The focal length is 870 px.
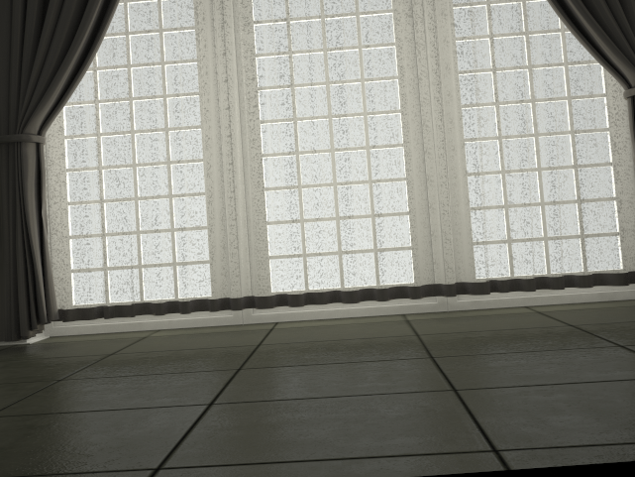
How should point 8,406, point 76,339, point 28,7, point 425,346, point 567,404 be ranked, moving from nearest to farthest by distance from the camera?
point 567,404
point 8,406
point 425,346
point 28,7
point 76,339

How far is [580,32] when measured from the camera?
379cm

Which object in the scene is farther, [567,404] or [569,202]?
[569,202]

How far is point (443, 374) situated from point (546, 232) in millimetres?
1701

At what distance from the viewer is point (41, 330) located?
3.99 metres

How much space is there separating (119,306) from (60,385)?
1.32m

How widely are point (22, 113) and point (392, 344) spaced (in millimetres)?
1918

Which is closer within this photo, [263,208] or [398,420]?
[398,420]

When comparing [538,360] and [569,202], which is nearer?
[538,360]

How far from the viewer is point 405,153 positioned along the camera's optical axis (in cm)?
395

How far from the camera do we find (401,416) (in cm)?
196

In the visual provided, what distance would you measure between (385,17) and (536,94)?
2.56ft

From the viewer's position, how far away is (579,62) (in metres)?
3.93

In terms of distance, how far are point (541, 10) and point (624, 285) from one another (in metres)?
1.28

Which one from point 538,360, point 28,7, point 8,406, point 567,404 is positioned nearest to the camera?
point 567,404

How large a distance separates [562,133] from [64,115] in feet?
7.57

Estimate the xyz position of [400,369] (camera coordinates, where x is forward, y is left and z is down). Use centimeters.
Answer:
(262, -24, 38)

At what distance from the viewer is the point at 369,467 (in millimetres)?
1552

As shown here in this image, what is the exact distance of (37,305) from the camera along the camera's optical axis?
3.87m

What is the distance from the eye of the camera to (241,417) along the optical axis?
2.06 m

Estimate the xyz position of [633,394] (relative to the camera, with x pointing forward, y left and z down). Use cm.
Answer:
(204, -71, 35)

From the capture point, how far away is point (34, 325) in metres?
3.76

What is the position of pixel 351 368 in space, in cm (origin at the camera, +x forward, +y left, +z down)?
(270, -10, 39)
